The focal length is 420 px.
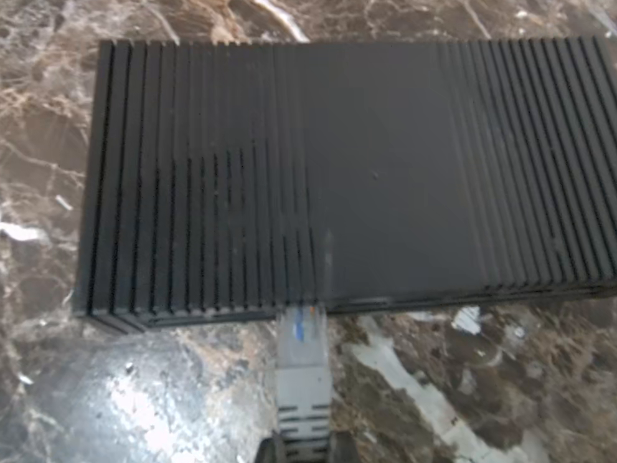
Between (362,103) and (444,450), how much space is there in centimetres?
9.9

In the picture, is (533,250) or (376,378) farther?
(376,378)

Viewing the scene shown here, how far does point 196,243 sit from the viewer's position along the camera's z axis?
4.25 inches

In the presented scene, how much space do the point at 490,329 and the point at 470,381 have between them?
1.6 centimetres

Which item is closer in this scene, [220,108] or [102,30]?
[220,108]

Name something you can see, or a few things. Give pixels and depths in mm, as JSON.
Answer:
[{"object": "network plug", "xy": [303, 360], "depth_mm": 97}, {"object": "switch", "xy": [378, 173], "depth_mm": 113}]

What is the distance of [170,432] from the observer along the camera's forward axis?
0.130m

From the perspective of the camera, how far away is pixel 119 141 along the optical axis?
11.4 centimetres

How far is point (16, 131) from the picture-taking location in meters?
0.150

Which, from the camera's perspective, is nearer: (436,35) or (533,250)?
(533,250)

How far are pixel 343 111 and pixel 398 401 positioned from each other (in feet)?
0.273

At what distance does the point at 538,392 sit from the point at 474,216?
59 millimetres

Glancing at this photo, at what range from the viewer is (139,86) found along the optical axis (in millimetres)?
118

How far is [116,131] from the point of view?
11.4 cm

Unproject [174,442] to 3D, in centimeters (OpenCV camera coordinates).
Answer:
(-4.1, 6.0, 13.0)

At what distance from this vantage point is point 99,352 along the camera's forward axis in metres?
0.136

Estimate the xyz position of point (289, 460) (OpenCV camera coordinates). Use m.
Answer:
(-0.004, 0.045, 0.090)

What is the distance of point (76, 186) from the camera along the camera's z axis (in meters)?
0.146
